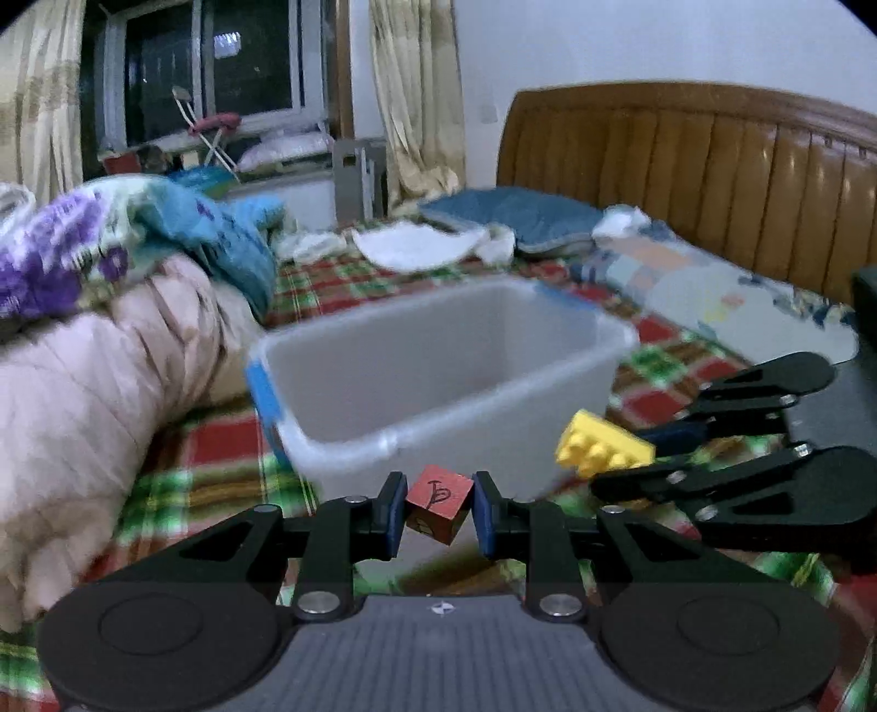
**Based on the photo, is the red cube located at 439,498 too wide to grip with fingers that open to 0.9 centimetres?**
Yes

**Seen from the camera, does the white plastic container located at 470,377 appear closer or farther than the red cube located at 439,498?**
Farther

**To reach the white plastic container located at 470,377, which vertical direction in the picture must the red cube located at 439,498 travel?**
Up

